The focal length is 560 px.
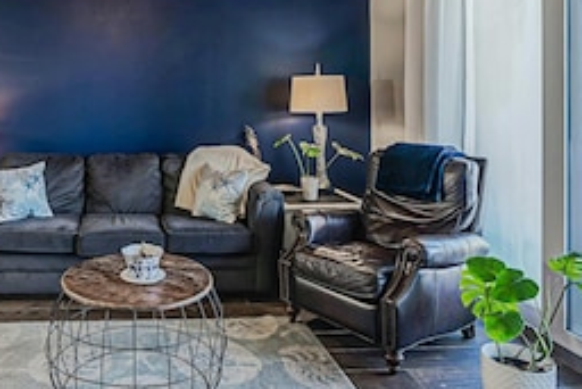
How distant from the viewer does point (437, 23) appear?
3931 millimetres

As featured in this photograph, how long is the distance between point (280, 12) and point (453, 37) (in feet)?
4.80

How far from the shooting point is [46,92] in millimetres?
4312

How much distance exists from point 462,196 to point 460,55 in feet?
3.30

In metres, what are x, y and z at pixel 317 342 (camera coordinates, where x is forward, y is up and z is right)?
(3.38, -0.77, 0.09)

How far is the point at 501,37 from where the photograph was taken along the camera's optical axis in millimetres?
3790

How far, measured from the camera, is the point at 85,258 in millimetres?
3595

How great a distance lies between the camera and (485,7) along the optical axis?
385cm

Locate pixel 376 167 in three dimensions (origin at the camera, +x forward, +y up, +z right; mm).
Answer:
(3852, 208, 490)

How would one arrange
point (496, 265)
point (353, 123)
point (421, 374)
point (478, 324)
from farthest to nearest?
point (353, 123), point (478, 324), point (421, 374), point (496, 265)

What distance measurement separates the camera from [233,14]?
15.1 feet

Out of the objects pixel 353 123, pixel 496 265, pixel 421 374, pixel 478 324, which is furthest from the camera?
pixel 353 123

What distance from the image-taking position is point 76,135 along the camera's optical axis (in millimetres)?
4452

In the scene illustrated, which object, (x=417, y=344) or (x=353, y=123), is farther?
(x=353, y=123)

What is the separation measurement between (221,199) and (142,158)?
33.9 inches

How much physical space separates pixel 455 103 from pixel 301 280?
1.57m

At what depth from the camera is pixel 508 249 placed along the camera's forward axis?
407 cm

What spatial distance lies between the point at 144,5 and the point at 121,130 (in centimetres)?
108

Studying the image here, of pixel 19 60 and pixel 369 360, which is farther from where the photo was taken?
pixel 19 60

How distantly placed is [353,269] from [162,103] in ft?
7.33

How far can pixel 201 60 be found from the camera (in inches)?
181

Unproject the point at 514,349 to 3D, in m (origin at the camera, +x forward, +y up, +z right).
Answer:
(2.94, -0.62, 0.90)

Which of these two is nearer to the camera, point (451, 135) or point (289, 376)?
point (289, 376)
